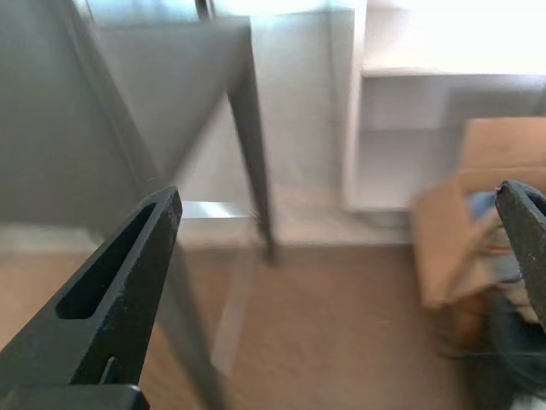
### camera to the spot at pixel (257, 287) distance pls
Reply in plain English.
Relative to the camera, the spot at pixel (257, 287) sits at a depth of 36.3 in.

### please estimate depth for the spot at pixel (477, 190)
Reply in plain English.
The spot at pixel (477, 190) sits 33.4 in from the camera.

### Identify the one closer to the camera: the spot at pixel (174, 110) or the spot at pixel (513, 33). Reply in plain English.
Looking at the spot at pixel (174, 110) and the spot at pixel (513, 33), what sits nearer the lens is the spot at pixel (174, 110).

